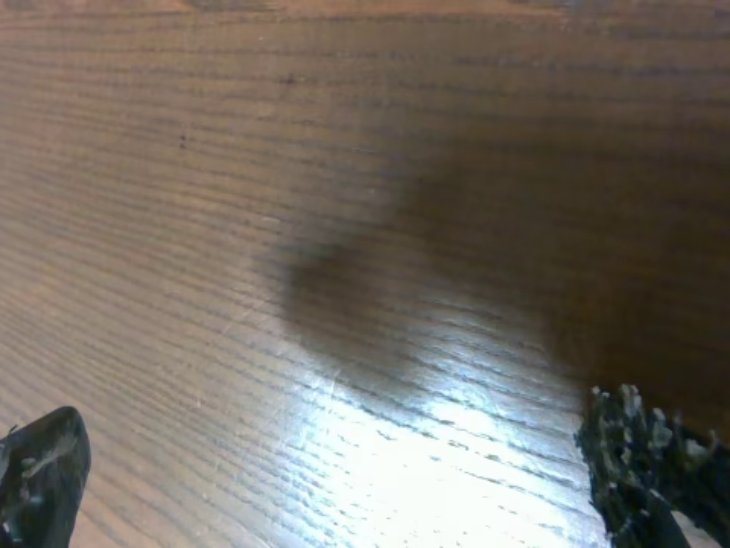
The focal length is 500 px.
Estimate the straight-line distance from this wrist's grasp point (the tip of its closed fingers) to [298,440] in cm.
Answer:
4.1

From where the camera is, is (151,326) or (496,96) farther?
(151,326)

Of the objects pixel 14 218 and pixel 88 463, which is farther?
pixel 14 218

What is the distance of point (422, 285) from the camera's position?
0.116 meters

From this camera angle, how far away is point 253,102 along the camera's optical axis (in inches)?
5.09

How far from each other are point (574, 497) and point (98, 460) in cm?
15.2

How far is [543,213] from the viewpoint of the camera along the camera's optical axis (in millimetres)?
105

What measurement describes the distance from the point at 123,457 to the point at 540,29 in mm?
173

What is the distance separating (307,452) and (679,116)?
4.43 inches

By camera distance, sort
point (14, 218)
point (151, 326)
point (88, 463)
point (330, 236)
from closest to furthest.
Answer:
point (88, 463)
point (330, 236)
point (151, 326)
point (14, 218)

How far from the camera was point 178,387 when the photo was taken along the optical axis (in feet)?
0.488

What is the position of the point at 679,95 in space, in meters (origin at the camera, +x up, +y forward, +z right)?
(0.033, 0.095, 0.057)

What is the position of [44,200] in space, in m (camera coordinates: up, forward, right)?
(0.026, 0.166, -0.115)

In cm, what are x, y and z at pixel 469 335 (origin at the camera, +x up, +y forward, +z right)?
(-1.4, 11.3, 2.3)

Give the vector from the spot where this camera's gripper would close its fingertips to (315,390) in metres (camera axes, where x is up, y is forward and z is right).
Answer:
(0.004, 0.035, -0.004)

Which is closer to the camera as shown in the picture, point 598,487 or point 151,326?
point 598,487

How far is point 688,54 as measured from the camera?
94 millimetres

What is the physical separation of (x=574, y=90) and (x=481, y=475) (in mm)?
85

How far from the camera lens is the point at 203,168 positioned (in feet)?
0.451

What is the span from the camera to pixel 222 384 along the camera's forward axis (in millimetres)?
142

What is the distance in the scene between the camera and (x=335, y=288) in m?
0.125

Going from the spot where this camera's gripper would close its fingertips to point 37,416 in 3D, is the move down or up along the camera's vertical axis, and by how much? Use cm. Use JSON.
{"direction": "down", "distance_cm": 2.1}

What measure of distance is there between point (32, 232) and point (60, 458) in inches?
4.81

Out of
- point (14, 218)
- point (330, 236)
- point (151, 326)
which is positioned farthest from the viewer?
point (14, 218)

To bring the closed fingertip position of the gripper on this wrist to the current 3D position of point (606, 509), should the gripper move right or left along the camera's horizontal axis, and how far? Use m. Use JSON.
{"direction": "right", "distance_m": 0.052}

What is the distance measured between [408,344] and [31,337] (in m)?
0.149

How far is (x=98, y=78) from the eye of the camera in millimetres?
151
